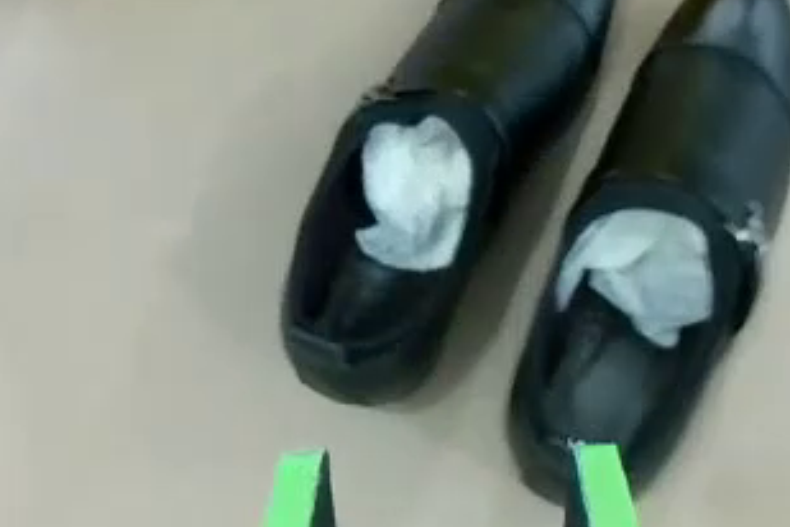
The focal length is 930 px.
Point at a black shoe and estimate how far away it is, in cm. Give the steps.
Location: (502, 60)
Edge pixels: (366, 96), (519, 183)
Span in the image = √((519 - 366)² + (183 - 96)²) = 176 px
Physical span ≈ 7.3 cm
Depth = focal length × physical span / span in the image = 930 × 7.3 / 176 = 38.6 cm
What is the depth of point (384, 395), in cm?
36.9
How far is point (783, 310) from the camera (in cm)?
41.9
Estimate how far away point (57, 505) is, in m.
0.444
